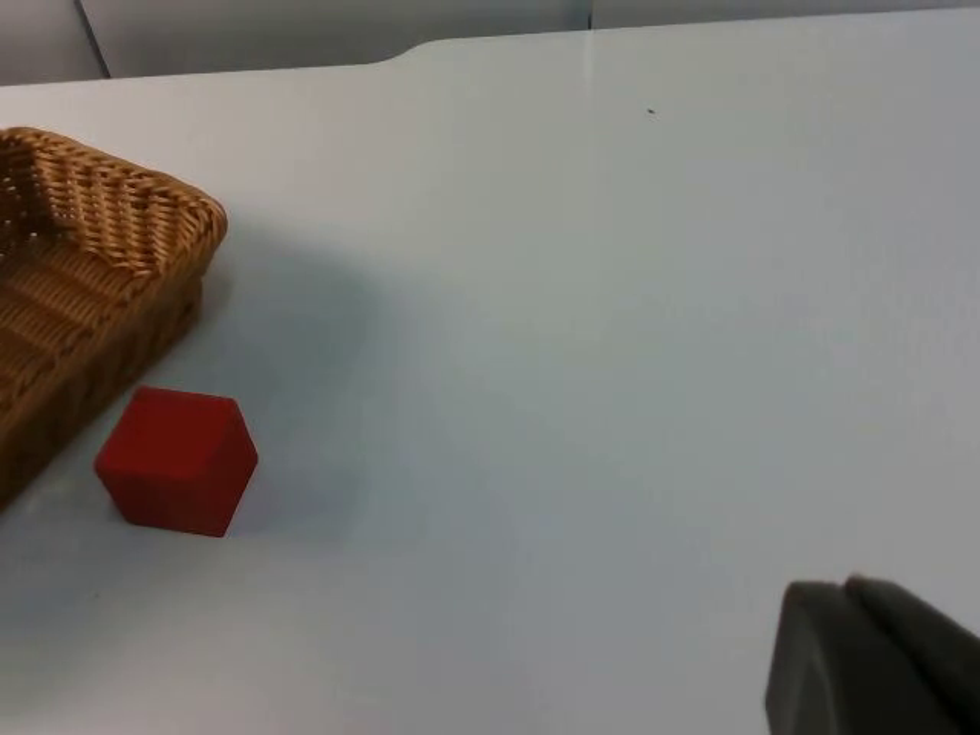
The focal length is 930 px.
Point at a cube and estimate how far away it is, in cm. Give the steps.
Position in the image: (178, 460)
Edge pixels: (101, 449), (254, 472)
Apparent size = √((254 − 101)² + (472 − 449)²) = 155 px
Real size ≈ 7.2 cm
Depth = focal length × real size / apparent size = 930 × 7.2 / 155 = 43.2 cm
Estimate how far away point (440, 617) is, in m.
0.42
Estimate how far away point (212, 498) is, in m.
0.43
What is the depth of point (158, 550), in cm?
44.9
